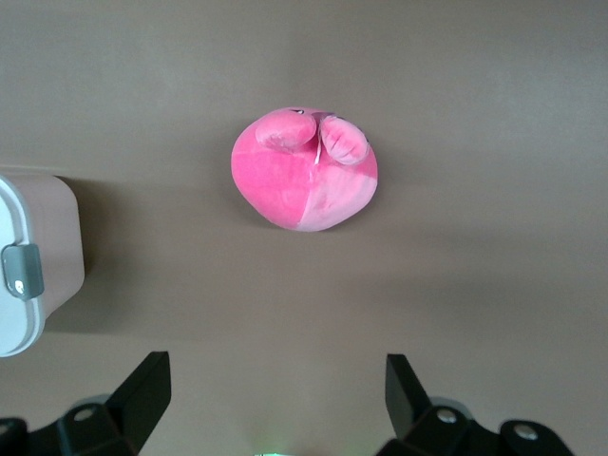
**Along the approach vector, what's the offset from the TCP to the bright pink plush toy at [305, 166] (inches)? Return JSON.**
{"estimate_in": 9.6}

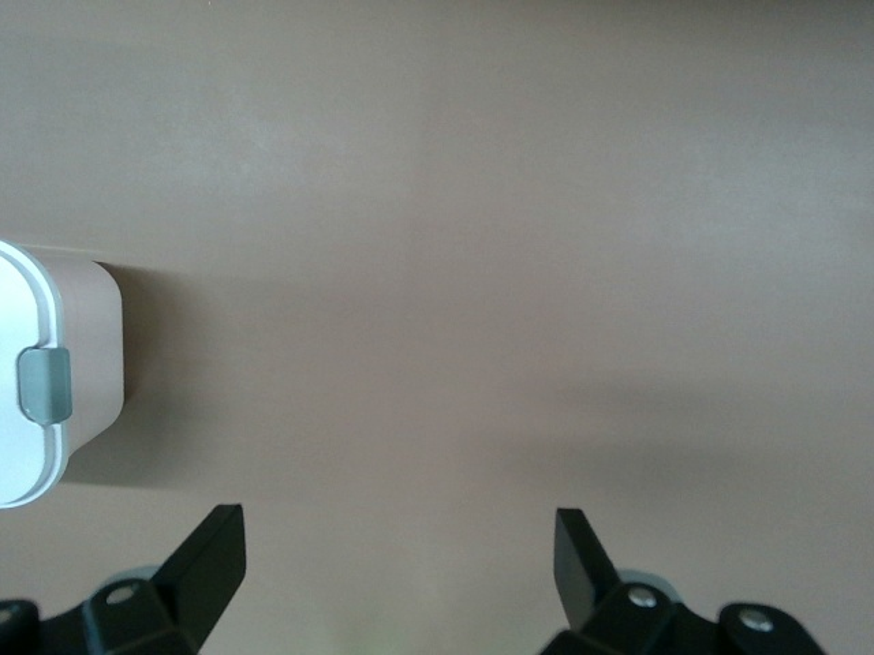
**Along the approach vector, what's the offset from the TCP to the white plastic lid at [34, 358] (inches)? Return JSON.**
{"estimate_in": 10.7}

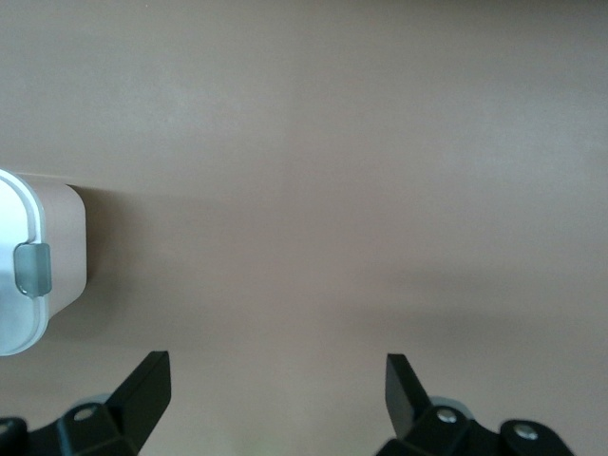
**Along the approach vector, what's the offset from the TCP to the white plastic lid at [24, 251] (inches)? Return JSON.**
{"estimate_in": 10.8}

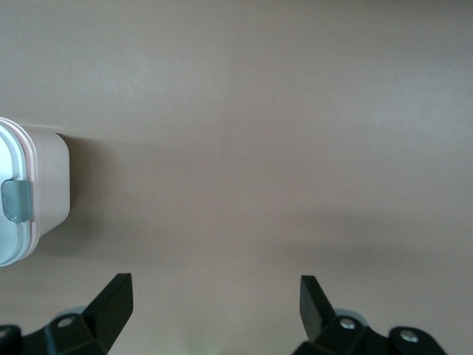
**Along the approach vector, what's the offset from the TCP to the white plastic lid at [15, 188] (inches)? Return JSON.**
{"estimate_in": 10.8}

